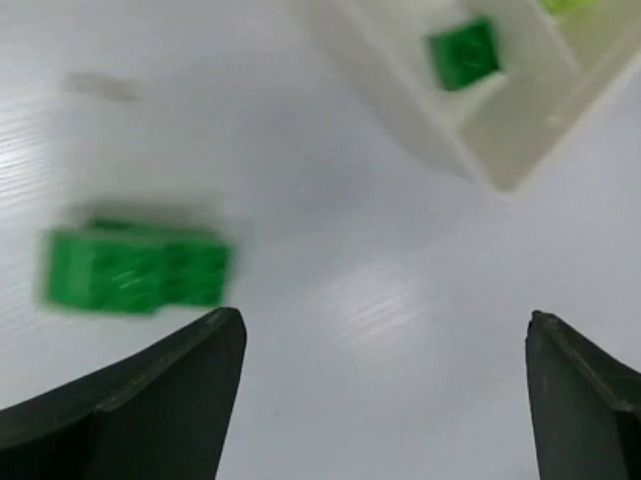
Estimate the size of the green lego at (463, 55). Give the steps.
Actual size ≈ 3.7 cm
Endpoints: (436, 66), (497, 42)
Apparent size = √((497 − 436)² + (66 − 42)²) = 66 px
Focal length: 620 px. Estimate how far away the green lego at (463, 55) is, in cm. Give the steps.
Distance = focal length × actual size / apparent size = 620 × 3.7 / 66 = 34.8 cm
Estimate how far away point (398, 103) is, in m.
0.347
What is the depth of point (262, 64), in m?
0.312
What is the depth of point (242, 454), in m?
0.355
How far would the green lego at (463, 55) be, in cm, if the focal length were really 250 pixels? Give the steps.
Distance = focal length × actual size / apparent size = 250 × 3.7 / 66 = 14.0 cm
